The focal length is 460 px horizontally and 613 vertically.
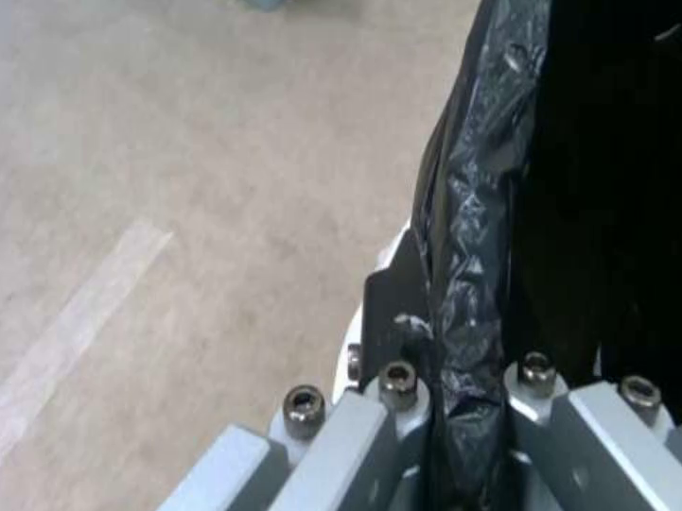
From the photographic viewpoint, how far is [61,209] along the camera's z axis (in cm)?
54.5

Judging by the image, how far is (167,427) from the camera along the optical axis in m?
0.45

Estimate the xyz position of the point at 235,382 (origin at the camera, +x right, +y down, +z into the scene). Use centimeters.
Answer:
(-10.5, 9.7, 47.4)

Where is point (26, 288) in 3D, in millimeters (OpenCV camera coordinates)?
(-322, 26, 497)

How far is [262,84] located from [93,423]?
39.4 cm

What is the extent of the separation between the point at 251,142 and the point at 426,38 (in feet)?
1.09

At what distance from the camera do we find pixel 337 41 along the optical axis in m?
0.73

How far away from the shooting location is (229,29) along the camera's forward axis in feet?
2.34

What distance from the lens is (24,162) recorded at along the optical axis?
567mm

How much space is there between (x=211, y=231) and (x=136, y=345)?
126 millimetres

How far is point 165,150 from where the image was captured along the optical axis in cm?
59.8

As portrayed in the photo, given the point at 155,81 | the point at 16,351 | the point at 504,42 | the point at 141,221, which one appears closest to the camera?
the point at 504,42

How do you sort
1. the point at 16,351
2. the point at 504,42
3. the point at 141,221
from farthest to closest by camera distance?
the point at 141,221, the point at 16,351, the point at 504,42

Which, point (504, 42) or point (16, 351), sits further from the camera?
point (16, 351)

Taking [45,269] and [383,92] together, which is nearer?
[45,269]

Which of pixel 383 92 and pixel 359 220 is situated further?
pixel 383 92

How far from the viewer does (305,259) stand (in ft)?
1.79

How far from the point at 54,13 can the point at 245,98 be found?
0.957 feet

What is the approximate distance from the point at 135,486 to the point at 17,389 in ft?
0.45

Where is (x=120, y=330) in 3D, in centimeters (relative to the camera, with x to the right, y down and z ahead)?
(-22.3, 5.8, 48.7)

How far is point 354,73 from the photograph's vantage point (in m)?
0.70

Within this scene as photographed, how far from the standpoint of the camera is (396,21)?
0.77 meters

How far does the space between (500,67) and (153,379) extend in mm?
441
